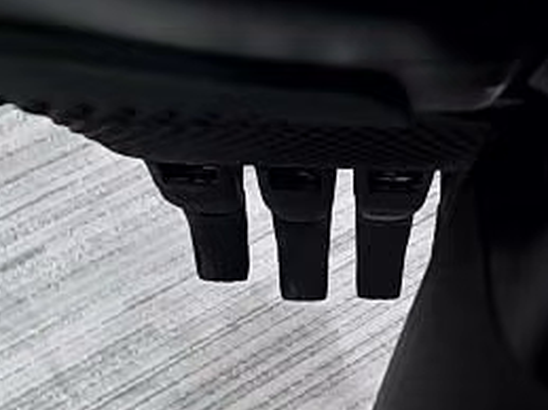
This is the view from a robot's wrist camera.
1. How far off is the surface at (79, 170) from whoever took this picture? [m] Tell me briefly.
Approximately 0.695 meters.
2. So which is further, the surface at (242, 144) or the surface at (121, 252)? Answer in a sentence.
The more distant is the surface at (121, 252).
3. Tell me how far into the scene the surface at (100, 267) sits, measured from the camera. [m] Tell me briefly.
Somewhere near 0.654 meters.
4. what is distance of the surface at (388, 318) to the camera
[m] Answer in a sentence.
Its depth is about 0.601 meters.
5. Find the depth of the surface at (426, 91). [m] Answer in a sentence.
That's 0.066 meters.
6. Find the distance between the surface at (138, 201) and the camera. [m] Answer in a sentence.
It's about 0.674 meters away.
